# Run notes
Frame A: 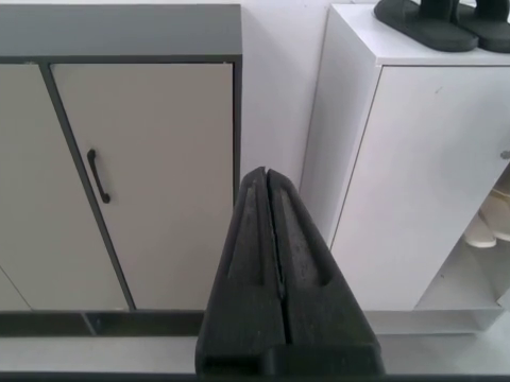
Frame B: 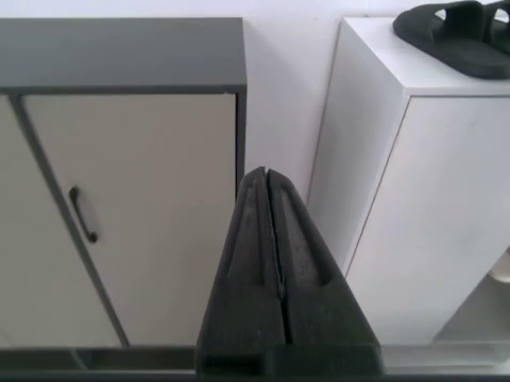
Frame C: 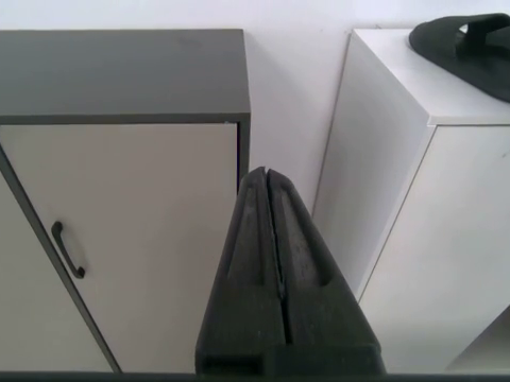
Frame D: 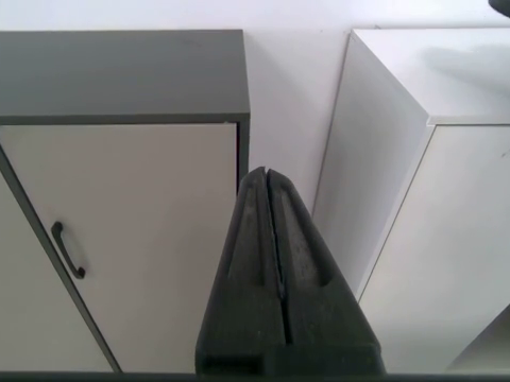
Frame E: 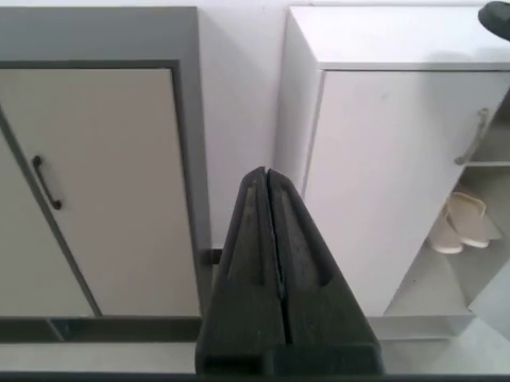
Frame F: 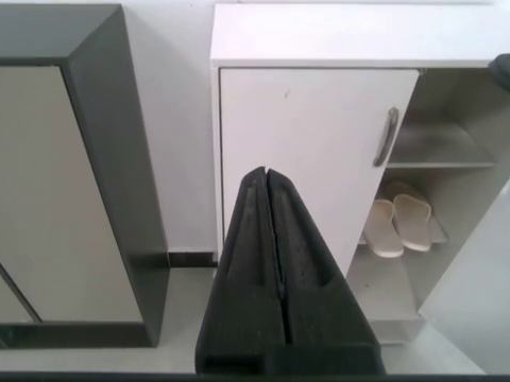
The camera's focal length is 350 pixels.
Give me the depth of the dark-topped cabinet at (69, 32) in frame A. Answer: 49.8 centimetres
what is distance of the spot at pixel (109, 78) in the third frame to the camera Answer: 38.2 centimetres
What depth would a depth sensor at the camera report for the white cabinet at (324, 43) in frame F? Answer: 45.9 centimetres
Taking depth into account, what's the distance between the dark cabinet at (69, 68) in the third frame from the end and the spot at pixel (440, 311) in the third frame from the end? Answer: 65.6 centimetres
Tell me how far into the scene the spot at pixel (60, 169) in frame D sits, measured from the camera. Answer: 35.8 centimetres
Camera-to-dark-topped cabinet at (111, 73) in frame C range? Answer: 39.1 centimetres
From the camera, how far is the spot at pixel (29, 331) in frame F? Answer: 84.7 centimetres
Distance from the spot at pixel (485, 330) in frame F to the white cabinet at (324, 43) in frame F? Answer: 65.9 centimetres
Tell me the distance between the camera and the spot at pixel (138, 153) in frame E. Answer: 50.9 centimetres
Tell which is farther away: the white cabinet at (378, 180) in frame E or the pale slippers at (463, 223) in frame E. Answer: The pale slippers
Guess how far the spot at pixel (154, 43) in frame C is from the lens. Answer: 46.8 centimetres
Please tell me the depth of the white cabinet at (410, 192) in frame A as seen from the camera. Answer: 59.8 centimetres
